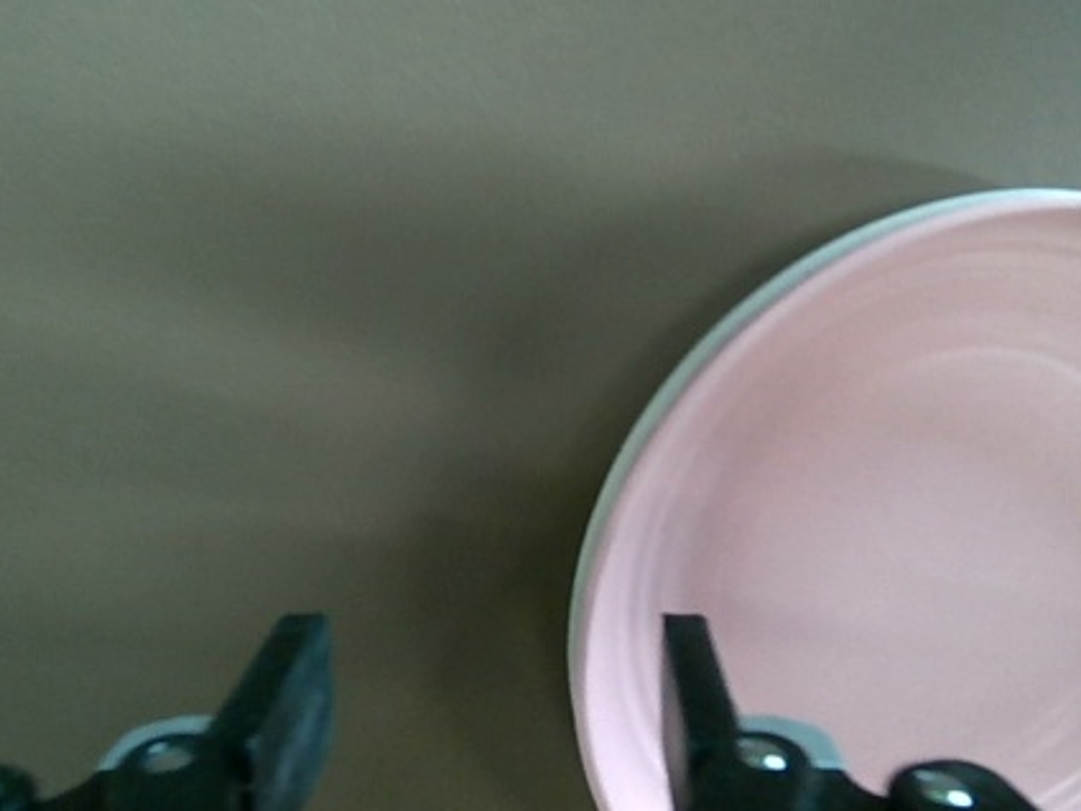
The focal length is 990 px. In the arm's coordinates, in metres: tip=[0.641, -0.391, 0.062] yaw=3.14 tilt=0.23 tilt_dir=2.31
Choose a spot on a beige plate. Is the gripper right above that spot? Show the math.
Beige plate: pixel (631, 465)
Spot straight below the gripper: (462, 491)
Offset right in the picture ~ 0.035 m
Offset up in the picture ~ 0.011 m
Picture right, in the arm's axes = (cos(yaw), sin(yaw)) = (cos(3.14), sin(3.14)) = (-1.000, 0.002)
Picture up, in the arm's axes = (-sin(yaw), cos(yaw)) = (-0.002, -1.000)
Move = offset right * picture right + offset up * picture up = 0.035 * (-1.000, 0.002) + 0.011 * (-0.002, -1.000) = (-0.035, -0.011) m
Goal = tip + move = (0.641, -0.391) + (-0.035, -0.011) = (0.606, -0.402) m
Distance to move = sqrt((-0.035)**2 + (-0.011)**2) = 0.037 m
Lined up (within 0.02 m)? 0.037 >= 0.02, so no
